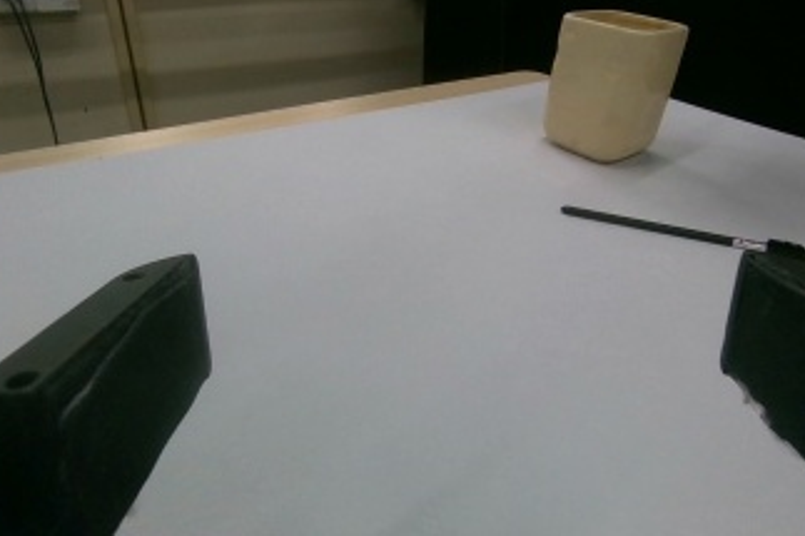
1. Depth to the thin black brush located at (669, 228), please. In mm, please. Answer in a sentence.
Looking through the camera, the thin black brush located at (669, 228) is about 370 mm away.
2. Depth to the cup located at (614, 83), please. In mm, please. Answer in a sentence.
Looking through the camera, the cup located at (614, 83) is about 426 mm away.
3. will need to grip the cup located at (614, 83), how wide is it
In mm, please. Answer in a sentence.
The breadth of the cup located at (614, 83) is about 99 mm.
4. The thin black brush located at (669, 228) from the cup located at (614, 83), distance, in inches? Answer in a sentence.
Going straight from the thin black brush located at (669, 228) to the cup located at (614, 83) covers 5.1 in.
